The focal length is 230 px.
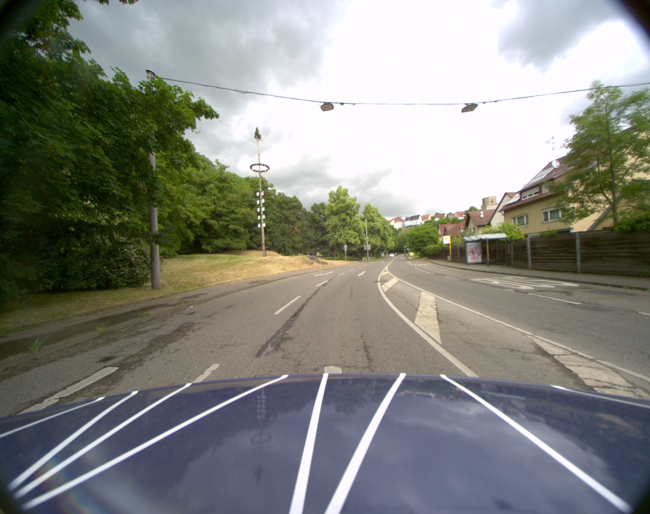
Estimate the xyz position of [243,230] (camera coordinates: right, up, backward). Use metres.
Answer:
(-14.00, 4.99, -38.60)

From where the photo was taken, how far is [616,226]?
9.74 m

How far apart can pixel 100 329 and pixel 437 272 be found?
20.2 metres

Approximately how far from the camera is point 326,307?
24.8 ft

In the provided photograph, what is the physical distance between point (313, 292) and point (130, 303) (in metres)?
7.04

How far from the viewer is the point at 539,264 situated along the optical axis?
13.7 metres

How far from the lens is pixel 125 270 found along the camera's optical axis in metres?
10.2

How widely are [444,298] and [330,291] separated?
16.0ft

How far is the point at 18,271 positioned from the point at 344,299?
9208mm

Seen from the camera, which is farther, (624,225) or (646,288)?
(624,225)

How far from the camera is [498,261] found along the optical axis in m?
19.4

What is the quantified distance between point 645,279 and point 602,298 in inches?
146

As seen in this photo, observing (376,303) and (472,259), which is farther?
(472,259)

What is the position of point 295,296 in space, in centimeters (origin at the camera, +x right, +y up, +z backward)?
(-136, -160, -1002)

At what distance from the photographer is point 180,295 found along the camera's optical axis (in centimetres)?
1006

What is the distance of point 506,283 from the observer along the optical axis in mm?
11264

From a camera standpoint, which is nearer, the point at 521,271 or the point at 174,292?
the point at 174,292

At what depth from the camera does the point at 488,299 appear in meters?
8.02

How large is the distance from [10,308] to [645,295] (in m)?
20.5

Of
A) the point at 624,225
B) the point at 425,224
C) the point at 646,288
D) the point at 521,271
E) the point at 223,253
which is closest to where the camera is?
the point at 646,288

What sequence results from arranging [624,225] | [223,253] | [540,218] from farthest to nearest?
[223,253] → [540,218] → [624,225]

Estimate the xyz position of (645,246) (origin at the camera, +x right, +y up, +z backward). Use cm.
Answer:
(1230, 51, -878)

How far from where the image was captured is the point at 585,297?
25.0 ft
